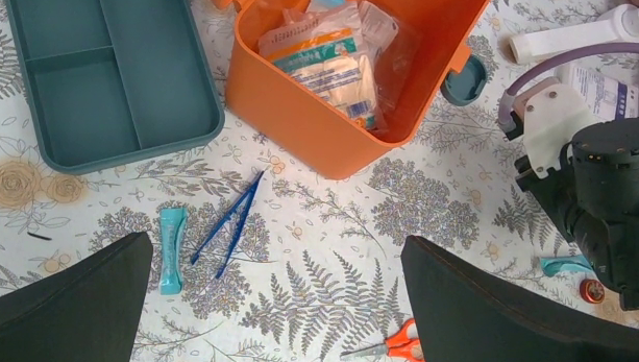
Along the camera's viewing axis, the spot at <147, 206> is 38.8 cm out.
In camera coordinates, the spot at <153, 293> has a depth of 37.1 cm.
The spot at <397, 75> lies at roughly 47.9 cm from the camera.
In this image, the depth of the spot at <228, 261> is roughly 39.7 cm.
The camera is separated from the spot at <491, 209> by 49.5 cm.
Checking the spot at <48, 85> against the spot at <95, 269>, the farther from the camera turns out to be the spot at <48, 85>.
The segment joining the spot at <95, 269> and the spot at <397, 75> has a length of 42.0 cm.
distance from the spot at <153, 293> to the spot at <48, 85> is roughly 21.1 cm
